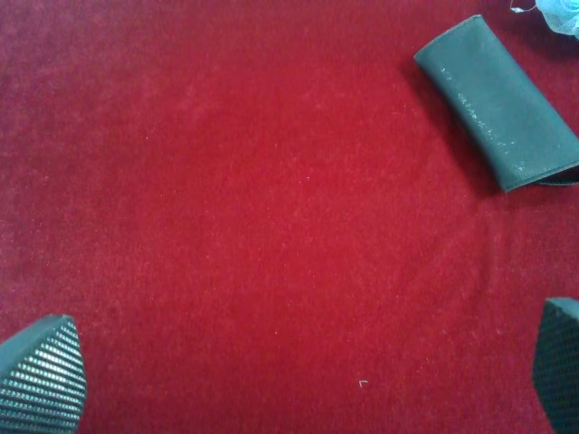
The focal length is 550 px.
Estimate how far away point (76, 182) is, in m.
0.444
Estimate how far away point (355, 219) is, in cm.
42.5
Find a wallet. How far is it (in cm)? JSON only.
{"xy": [498, 100], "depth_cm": 44.5}
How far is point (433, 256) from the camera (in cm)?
40.7
